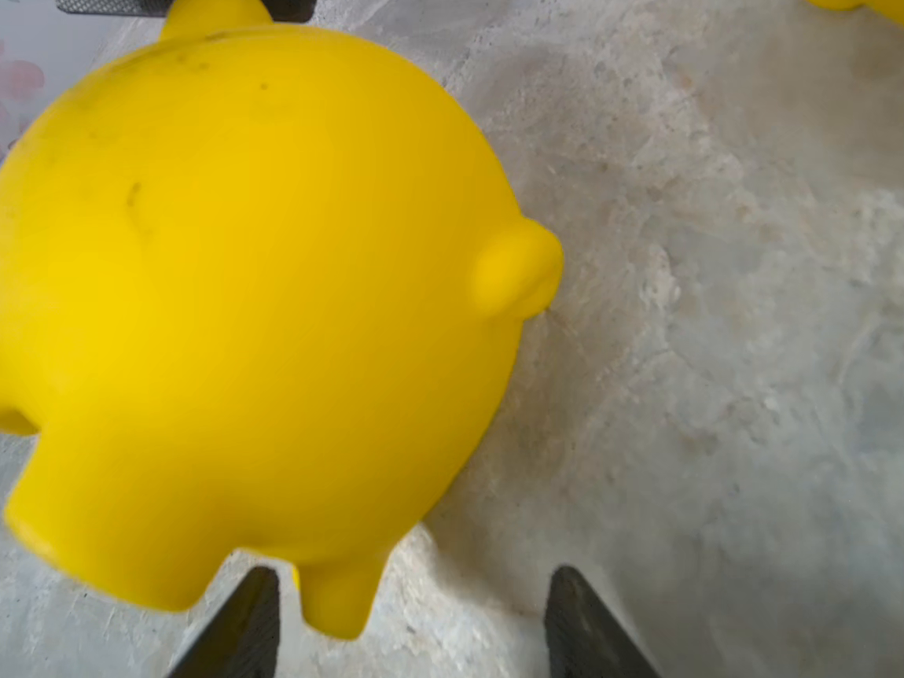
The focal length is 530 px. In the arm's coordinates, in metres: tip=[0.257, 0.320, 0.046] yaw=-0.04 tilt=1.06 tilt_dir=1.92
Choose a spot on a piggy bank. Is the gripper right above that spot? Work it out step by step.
Piggy bank: at (259, 278)
Spot straight below the gripper: (504, 595)
Offset right in the picture ≈ 0.004 m
Offset up in the picture ≈ 0.037 m
Picture right, in the arm's axes = (cos(yaw), sin(yaw)) = (cos(-0.04), sin(-0.04)) = (0.999, -0.040)
Picture up, in the arm's axes = (-sin(yaw), cos(yaw)) = (0.040, 0.999)
Move = offset right × picture right + offset up × picture up = 0.004 × (0.999, -0.040) + 0.037 × (0.040, 0.999) = (0.005, 0.037) m
Target = tip + move = (0.257, 0.320) + (0.005, 0.037) = (0.262, 0.357) m
Distance to move = √(0.005² + 0.037²) = 0.037 m
Lined up (within 0.02 m)? 0.037 ≥ 0.02, so no
